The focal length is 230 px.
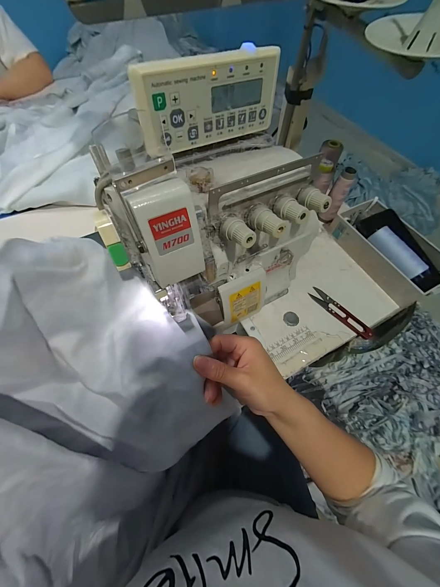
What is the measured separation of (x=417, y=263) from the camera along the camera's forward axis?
0.390 metres

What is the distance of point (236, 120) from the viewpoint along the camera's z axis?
0.835 feet

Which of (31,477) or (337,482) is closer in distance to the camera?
(31,477)

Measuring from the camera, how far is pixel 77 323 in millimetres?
227

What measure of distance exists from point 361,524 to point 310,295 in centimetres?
30.8

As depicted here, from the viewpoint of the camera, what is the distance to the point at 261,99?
253 mm

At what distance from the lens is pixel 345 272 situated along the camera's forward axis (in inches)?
17.66

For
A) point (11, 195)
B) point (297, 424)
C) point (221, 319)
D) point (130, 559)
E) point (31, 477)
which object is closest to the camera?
point (31, 477)

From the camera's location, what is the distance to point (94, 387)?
23.3cm

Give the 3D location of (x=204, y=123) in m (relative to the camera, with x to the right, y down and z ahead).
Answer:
(-0.016, -0.174, 0.239)

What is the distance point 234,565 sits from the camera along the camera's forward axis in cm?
24.6

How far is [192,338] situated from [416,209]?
209.3cm

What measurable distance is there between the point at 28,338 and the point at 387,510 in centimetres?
40.4

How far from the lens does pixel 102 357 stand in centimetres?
23.9

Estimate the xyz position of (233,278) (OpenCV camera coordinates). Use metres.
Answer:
(0.018, -0.020, 0.306)

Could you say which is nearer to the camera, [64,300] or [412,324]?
[64,300]

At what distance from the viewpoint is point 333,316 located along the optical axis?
403 millimetres

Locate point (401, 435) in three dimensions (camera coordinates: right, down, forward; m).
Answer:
(0.499, 0.390, 0.643)

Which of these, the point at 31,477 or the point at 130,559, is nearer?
the point at 31,477

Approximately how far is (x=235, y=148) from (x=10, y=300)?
26.8cm

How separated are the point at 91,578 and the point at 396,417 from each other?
74.1 centimetres

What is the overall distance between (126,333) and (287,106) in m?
0.575

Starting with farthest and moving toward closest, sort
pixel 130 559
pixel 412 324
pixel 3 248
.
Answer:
pixel 412 324, pixel 130 559, pixel 3 248
